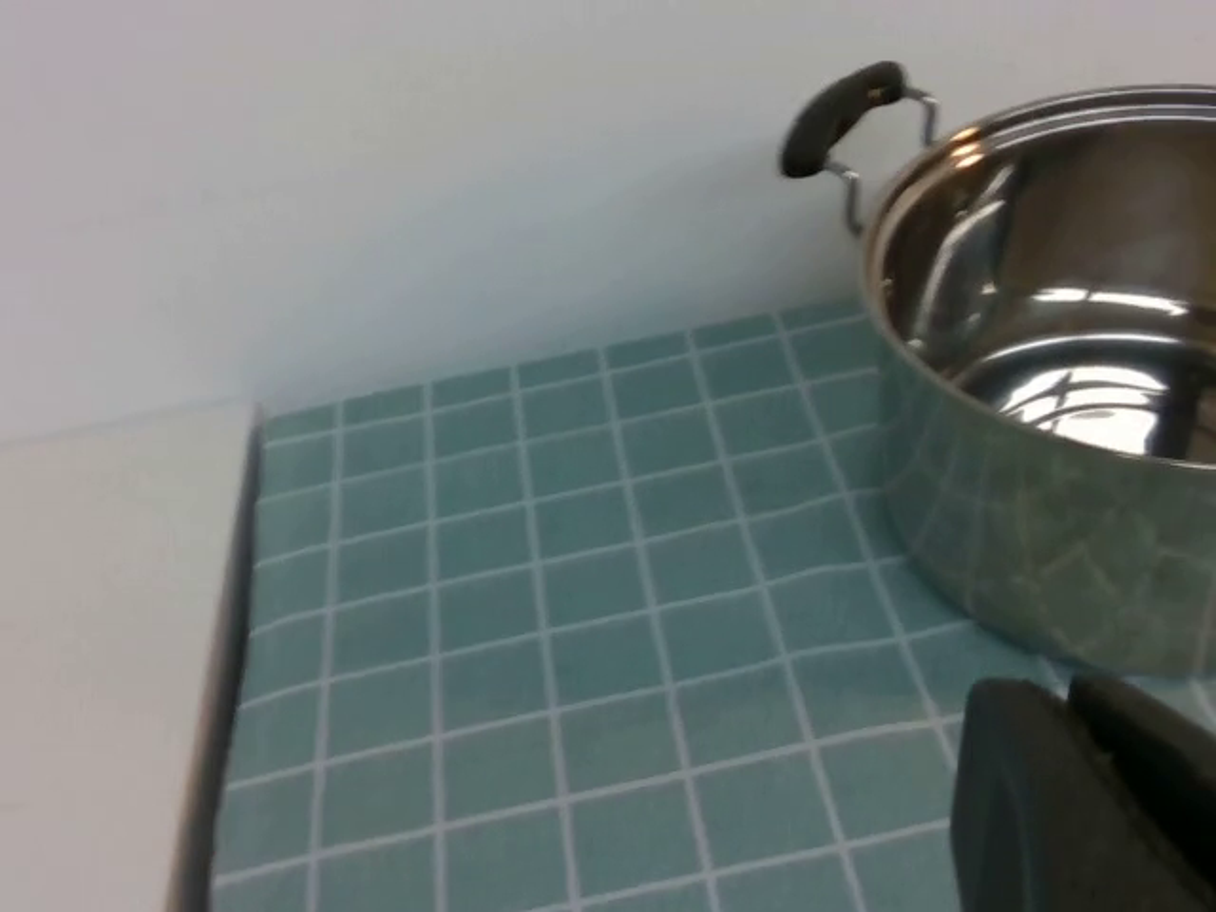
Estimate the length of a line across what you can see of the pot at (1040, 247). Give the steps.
Physical size ≈ 22.4 cm
Opposite edges: (998, 114), (998, 629)
Size in pixels = 629 − 114 = 515 px
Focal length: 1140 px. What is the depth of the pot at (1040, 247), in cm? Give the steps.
Depth = focal length × physical size ÷ size in pixels = 1140 × 22.4 ÷ 515 = 49.6 cm
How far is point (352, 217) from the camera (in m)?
0.586
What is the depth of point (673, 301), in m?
0.644
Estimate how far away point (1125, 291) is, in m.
0.547
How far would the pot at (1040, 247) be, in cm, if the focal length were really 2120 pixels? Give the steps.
Depth = focal length × physical size ÷ size in pixels = 2120 × 22.4 ÷ 515 = 92.2 cm
